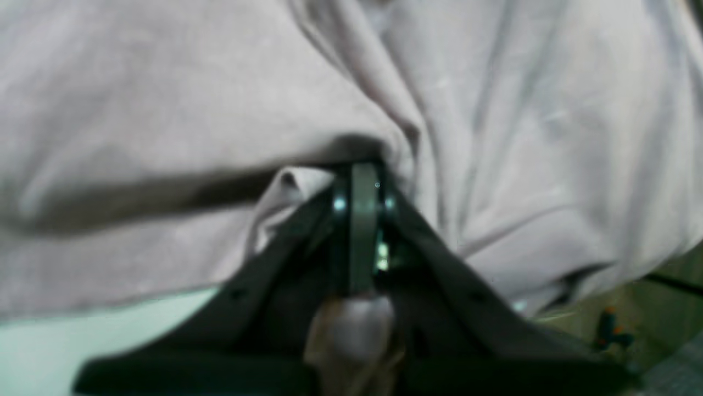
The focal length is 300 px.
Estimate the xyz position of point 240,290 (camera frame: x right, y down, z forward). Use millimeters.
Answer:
(-25, 19, 63)

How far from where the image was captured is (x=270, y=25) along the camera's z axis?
4.29 inches

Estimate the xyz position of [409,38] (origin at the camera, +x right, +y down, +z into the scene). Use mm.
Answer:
(22, -69, 126)

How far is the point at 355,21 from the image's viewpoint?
116mm

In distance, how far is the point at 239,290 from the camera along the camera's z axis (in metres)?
0.063

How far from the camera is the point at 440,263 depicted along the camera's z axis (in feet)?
0.237

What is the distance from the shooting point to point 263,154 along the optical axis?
0.375 feet

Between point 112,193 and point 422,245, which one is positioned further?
point 112,193

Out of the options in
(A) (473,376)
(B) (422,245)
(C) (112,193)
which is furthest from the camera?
(C) (112,193)

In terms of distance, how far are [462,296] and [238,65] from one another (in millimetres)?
108

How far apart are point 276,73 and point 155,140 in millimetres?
50

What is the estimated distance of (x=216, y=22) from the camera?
0.339 feet

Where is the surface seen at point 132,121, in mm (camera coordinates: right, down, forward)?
(-80, -28, 105)

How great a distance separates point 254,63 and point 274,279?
85 millimetres

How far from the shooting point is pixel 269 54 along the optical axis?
112 millimetres

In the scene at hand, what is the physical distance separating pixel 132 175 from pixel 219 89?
0.142 ft

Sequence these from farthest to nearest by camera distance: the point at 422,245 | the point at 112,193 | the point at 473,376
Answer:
the point at 112,193
the point at 422,245
the point at 473,376

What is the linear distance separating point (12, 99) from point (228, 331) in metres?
0.109

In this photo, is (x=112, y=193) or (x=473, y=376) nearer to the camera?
(x=473, y=376)

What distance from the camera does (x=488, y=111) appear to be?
5.78 inches

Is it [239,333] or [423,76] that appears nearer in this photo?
[239,333]

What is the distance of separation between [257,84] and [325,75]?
0.086ft

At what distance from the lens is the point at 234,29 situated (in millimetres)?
106
